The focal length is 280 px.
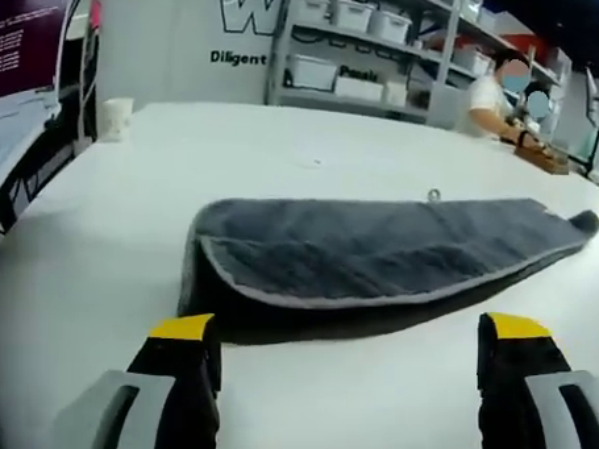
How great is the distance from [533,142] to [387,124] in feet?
2.873

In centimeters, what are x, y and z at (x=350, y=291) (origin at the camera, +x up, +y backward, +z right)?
(-4.8, -19.3, 3.5)

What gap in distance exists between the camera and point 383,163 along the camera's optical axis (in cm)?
55.9

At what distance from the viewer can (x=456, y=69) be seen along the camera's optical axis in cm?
212.3

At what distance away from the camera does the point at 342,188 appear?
16.75 inches

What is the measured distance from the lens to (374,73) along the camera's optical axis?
2591mm

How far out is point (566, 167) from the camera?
92.0 cm

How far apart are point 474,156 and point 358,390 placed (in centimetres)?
91.1

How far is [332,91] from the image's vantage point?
2.232m

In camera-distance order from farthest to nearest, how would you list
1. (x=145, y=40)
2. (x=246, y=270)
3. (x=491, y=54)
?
(x=491, y=54) > (x=145, y=40) > (x=246, y=270)

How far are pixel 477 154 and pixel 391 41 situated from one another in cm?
158.6

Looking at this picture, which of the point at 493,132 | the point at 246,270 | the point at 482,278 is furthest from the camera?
the point at 493,132

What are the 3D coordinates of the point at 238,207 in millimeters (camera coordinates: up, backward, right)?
(19, -325, -72)

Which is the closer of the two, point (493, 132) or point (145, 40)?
point (493, 132)

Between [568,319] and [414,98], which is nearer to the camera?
[568,319]

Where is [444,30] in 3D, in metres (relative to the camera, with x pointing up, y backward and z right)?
(2.217, -2.310, 1.583)

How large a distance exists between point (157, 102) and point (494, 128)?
2.647 metres

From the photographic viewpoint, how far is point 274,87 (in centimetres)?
197.9

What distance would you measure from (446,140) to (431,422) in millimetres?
1048

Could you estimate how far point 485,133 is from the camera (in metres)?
1.225

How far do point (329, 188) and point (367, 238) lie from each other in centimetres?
14.0

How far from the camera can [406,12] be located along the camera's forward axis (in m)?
2.226

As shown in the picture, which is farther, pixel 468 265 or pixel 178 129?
pixel 178 129
